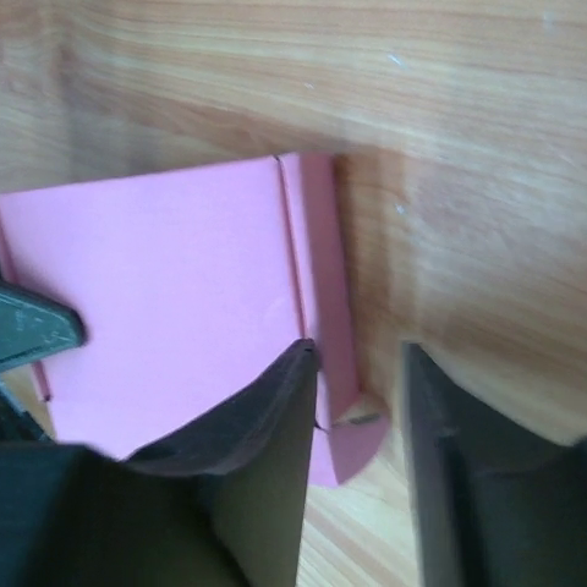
how far is the hand from the pink paper box at (x=190, y=256) at the finger tips
Measure in centimetres. Just the number.

5.7

